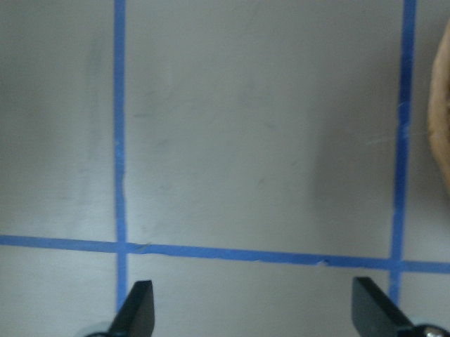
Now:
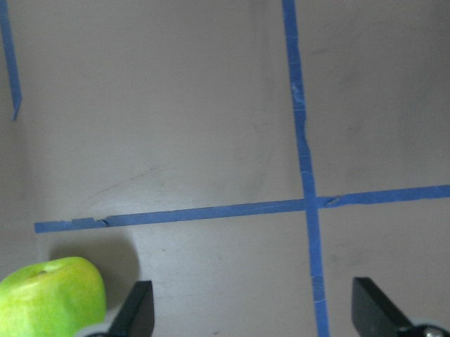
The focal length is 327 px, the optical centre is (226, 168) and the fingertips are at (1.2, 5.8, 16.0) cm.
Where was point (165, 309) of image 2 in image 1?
out of view
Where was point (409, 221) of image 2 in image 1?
[203, 276]
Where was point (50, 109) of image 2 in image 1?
out of view
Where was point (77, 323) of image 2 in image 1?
out of view
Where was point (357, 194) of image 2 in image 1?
[162, 246]
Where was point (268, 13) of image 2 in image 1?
[101, 74]
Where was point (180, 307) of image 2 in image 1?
out of view
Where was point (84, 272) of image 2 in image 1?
out of view
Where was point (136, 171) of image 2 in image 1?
out of view
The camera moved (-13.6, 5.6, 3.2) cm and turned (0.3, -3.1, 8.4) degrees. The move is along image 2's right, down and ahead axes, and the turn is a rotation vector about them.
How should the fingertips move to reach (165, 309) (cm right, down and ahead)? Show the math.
In image 1: out of view, so can't triangulate
Estimated depth ≈ 29.5 cm
Right of the camera = (x - centre x) · depth / focal length = (165 - 226) · 29.5 / 327 = -5.5 cm
Down from the camera = (y - centre y) · depth / focal length = (309 - 168) · 29.5 / 327 = 12.7 cm
Offset = (right, down, depth) - fingertips = (-5.5, 12.7, 29.5) - (1.2, 5.8, 16.0) = (-6.7, 6.9, 13.5) cm
Between the fingers? no
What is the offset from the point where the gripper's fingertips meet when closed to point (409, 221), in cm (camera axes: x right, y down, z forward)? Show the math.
In image 1: (203, 276)
Lens distortion: small
With the camera's turn undone = (203, 276) rotated by (-0.3, 3.1, -8.4) degrees = (237, 279)
Shift in x = 237 - 409 = -172 px
Pixels from centre = 237 - 226 = 11 px
Depth = (focal length · move right - pixels from centre · move ahead) / shift = (327 · (-13.6) - 11 · 3.2) / (-172) = (-4447.2 - 35.2) / (-172) = -4482.4 / (-172) = 26.1 cm
Right of the camera = (x - centre x) · depth / focal length = (409 - 226) · 26.1 / 327 = 14.6 cm
Down from the camera = (y - centre y) · depth / focal length = (221 - 168) · 26.1 / 327 = 4.2 cm
Offset = (right, down, depth) - fingertips = (14.6, 4.2, 26.1) - (1.2, 5.8, 16.0) = (13.4, -1.6, 10.1) cm
Between the fingers? no
